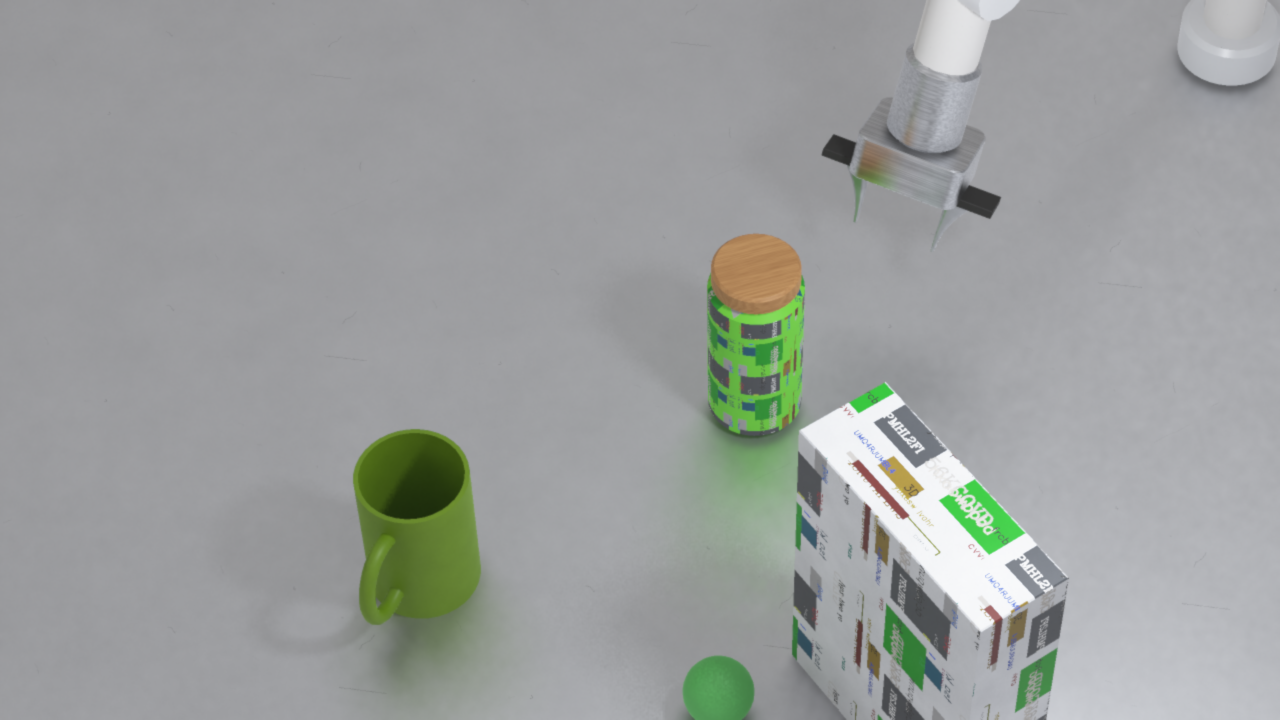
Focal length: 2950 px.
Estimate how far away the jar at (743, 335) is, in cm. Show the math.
Actual span ≈ 5.9 cm
Edges: (707, 335), (802, 335)
Span in pixels = 802 − 707 = 95 px
Distance = focal length × actual span / span in pixels = 2950 × 5.9 / 95 = 183.2 cm
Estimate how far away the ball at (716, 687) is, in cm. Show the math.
Actual span ≈ 4.1 cm
Edges: (683, 687), (753, 687)
Span in pixels = 753 − 683 = 70 px
Distance = focal length × actual span / span in pixels = 2950 × 4.1 / 70 = 172.8 cm
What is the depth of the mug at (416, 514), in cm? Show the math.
Actual span ≈ 11.9 cm
Edges: (412, 429), (421, 618)
Span in pixels = √((421 − 412)² + (618 − 429)²) = 189 px
Distance = focal length × actual span / span in pixels = 2950 × 11.9 / 189 = 185.7 cm
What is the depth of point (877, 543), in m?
1.592
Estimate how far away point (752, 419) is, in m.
1.874
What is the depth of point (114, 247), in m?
2.007
